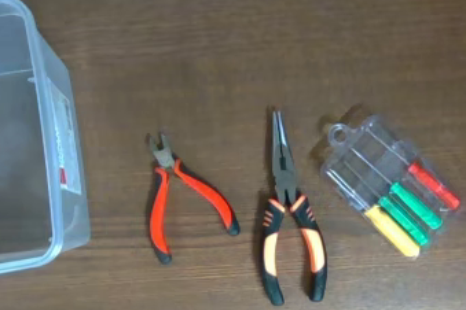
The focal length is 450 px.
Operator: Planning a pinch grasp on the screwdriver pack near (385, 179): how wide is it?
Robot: 7.7 centimeters
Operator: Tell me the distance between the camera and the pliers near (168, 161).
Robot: 39.0 centimeters
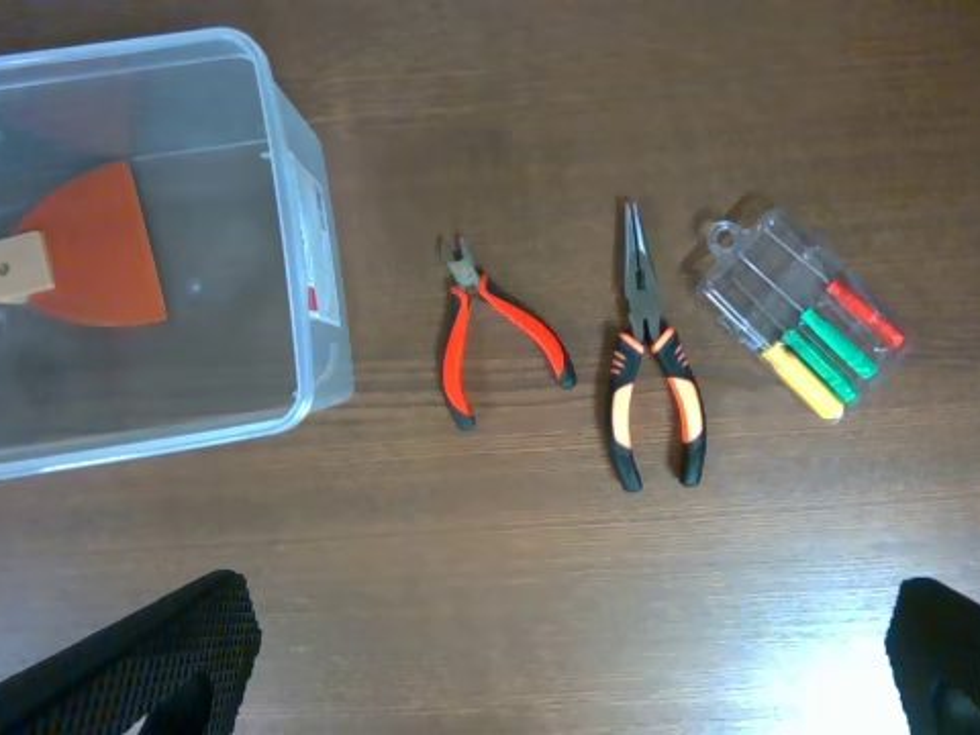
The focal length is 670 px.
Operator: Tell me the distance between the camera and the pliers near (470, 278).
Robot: 38.9 centimeters
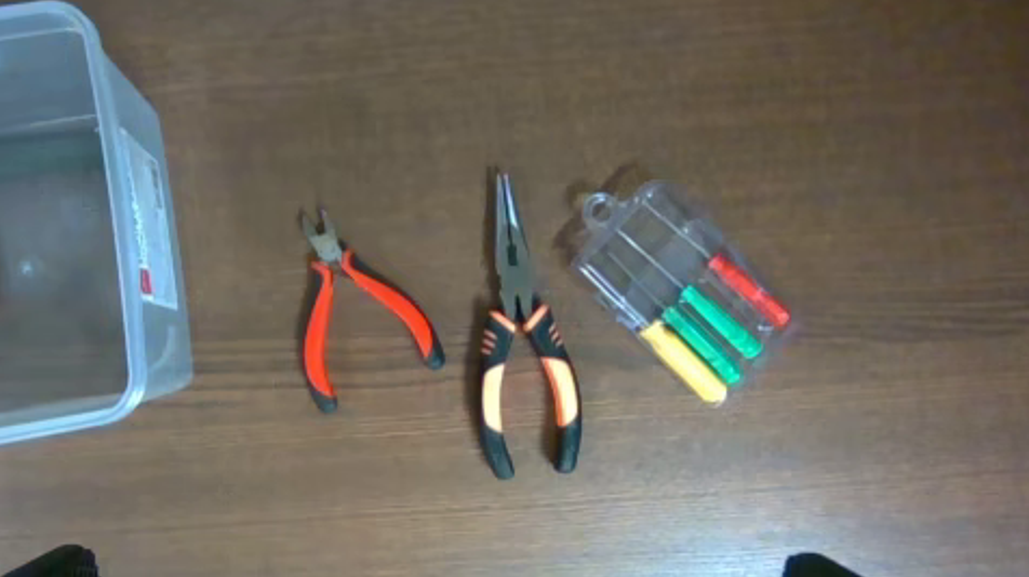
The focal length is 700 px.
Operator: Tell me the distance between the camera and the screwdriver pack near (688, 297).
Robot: 39.0 centimeters
